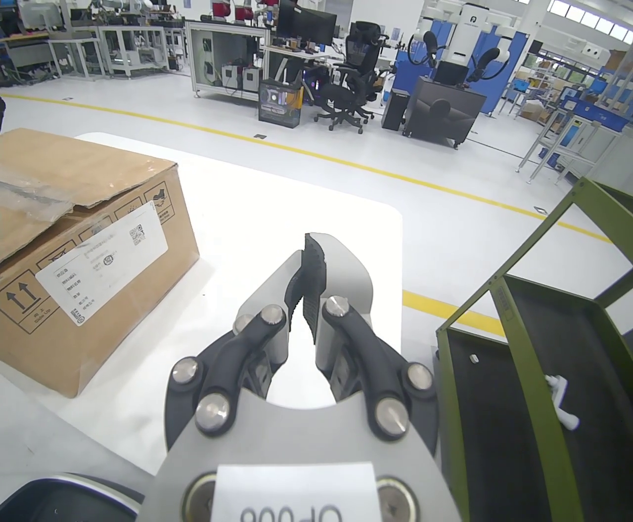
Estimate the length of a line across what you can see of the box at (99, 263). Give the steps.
Physical size ~ 26.4 cm
Edges: (99, 145), (99, 367)
Size in pixels = 367 - 145 = 222 px
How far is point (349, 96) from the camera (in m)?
2.950
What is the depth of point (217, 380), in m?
0.065
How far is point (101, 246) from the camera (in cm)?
22.8
